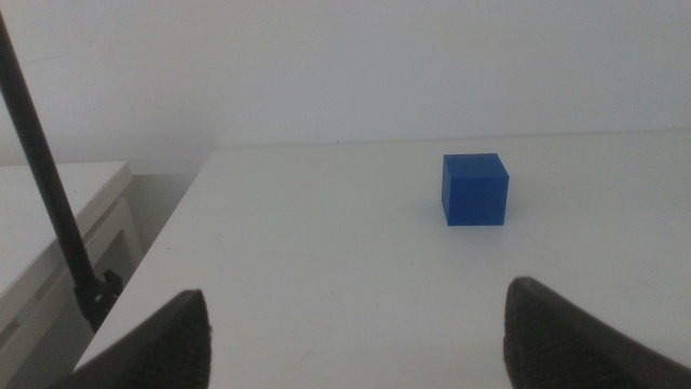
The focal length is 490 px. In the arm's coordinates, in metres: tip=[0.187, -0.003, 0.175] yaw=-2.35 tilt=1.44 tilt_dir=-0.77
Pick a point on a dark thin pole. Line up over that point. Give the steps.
Dark thin pole: at (49, 185)
Where the gripper would land: below the picture
Error right in the picture ~ -0.260 m
Error up in the picture ~ 0.283 m
Picture right, in the arm's axes = (cos(yaw), sin(yaw)) = (cos(-2.35), sin(-2.35)) = (-0.703, -0.711)
Picture up, in the arm's axes = (-sin(yaw), cos(yaw)) = (0.711, -0.703)
Move = error right * picture right + error up * picture up = -0.260 * (-0.703, -0.711) + 0.283 * (0.711, -0.703) = (0.384, -0.014) m
New position = tip + move = (0.187, -0.003) + (0.384, -0.014) = (0.571, -0.017) m
Length of the move = sqrt(0.384**2 + (-0.014)**2) = 0.384 m
Lined up to begin with (within 0.02 m)? 0.384 >= 0.02, so no
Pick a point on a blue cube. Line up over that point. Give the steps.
Blue cube: at (474, 188)
Where the gripper would land: below the picture
Error right in the picture ~ 0.108 m
Error up in the picture ~ 0.303 m
Picture right, in the arm's axes = (cos(yaw), sin(yaw)) = (cos(-2.35), sin(-2.35)) = (-0.703, -0.711)
Picture up, in the arm's axes = (-sin(yaw), cos(yaw)) = (0.711, -0.703)
Move = error right * picture right + error up * picture up = 0.108 * (-0.703, -0.711) + 0.303 * (0.711, -0.703) = (0.140, -0.290) m
New position = tip + move = (0.187, -0.003) + (0.140, -0.290) = (0.327, -0.293) m
Length of the move = sqrt(0.140**2 + (-0.290)**2) = 0.322 m
Lined up to begin with (within 0.02 m)? 0.322 >= 0.02, so no
